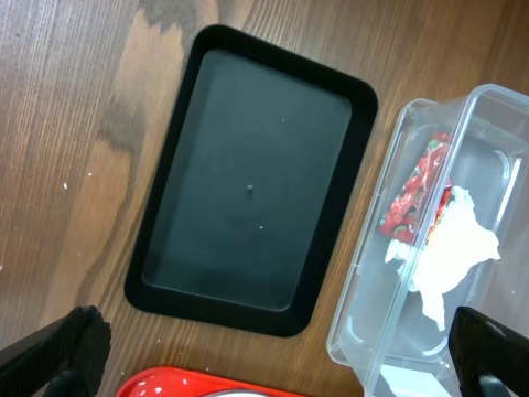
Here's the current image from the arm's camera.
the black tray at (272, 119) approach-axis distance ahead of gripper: 29.7 centimeters
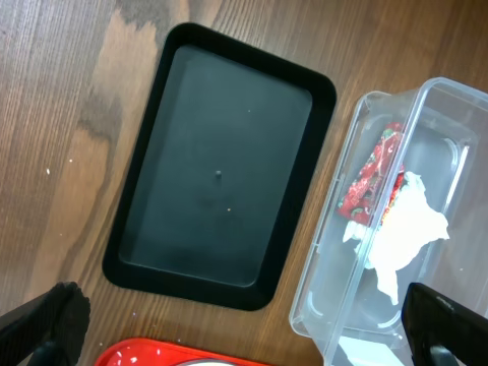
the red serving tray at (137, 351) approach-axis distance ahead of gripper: 17.8 centimeters
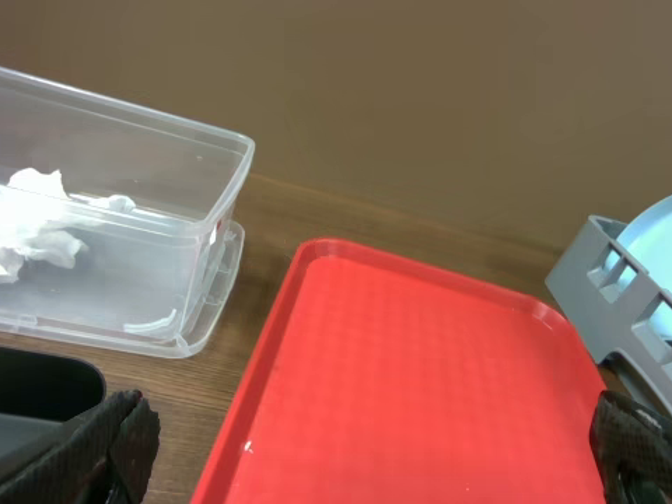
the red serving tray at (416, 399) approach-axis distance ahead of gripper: 18.7 centimeters
